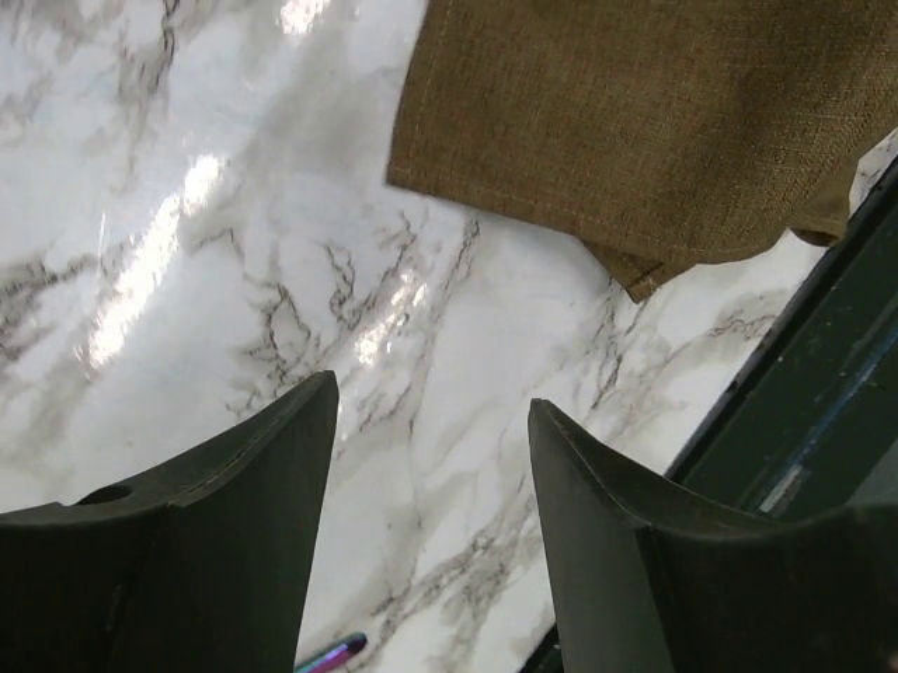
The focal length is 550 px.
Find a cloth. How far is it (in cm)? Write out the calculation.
Pixel: (665, 132)
Edges: (392, 150), (867, 150)
Apparent span = 867 - 392 = 475 px
True span ~ 16.5 cm
Distance from the camera = focal length * true span / apparent span = 550 * 16.5 / 475 = 19.1 cm
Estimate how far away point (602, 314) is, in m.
0.26
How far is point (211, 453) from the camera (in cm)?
10.4
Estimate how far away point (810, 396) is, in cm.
31.6
